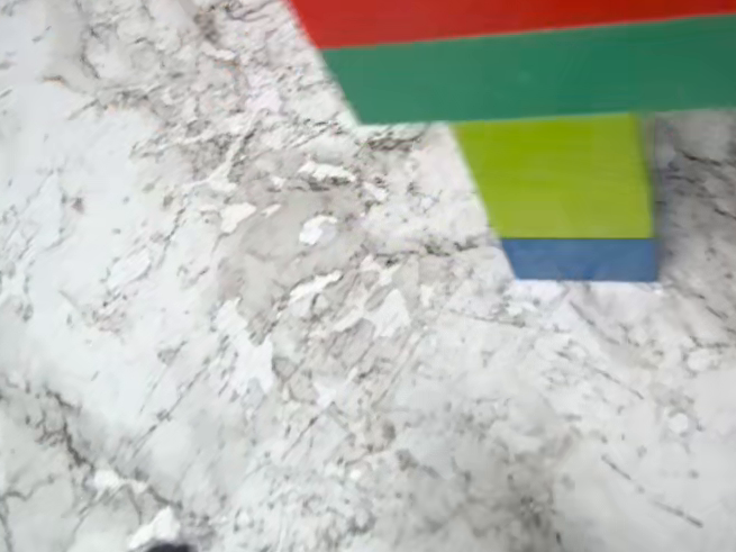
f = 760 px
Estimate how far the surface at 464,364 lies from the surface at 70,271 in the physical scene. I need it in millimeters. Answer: 124
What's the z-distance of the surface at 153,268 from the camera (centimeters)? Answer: 22.0
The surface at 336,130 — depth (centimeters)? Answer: 21.7
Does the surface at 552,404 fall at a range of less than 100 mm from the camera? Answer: Nope
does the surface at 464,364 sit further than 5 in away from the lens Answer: Yep
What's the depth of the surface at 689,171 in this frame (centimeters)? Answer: 16.9
